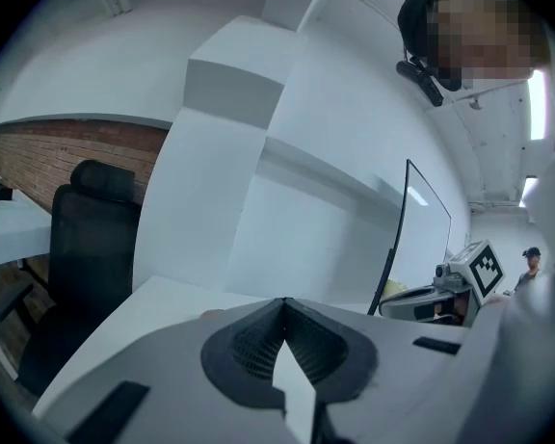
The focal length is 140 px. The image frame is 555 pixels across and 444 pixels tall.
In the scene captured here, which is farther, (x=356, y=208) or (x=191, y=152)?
(x=356, y=208)

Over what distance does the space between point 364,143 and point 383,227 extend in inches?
26.92

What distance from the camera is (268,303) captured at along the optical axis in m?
0.094

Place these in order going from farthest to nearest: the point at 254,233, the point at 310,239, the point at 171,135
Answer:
the point at 310,239 > the point at 254,233 > the point at 171,135

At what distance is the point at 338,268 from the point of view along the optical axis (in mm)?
937

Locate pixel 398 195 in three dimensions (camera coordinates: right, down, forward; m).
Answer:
(0.902, -0.212, 0.892)

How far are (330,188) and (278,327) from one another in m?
0.910

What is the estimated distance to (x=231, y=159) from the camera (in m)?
0.548

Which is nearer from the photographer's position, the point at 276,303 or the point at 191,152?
the point at 276,303

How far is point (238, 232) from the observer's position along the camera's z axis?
75.1 centimetres

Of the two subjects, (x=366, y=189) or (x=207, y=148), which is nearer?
(x=207, y=148)

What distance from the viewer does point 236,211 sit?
1.846ft

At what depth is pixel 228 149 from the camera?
542 millimetres

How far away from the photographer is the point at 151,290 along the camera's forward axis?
37.8 cm

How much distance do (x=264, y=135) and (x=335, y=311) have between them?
0.665 metres

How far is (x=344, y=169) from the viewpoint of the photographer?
0.736m

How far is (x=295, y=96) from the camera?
2.100 ft

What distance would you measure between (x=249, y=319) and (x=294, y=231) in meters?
0.768

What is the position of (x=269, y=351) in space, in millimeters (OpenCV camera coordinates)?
(-6, 90, 80)

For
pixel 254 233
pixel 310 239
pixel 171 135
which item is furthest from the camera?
pixel 310 239

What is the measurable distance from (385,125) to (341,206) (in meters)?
0.764

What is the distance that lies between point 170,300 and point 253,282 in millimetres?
472

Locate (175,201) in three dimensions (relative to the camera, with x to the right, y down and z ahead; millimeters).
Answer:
(-394, -82, 501)
